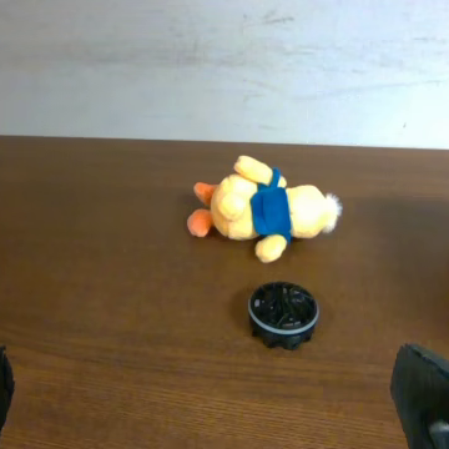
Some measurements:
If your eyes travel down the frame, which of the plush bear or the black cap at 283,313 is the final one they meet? the black cap
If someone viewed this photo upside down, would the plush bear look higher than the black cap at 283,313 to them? no
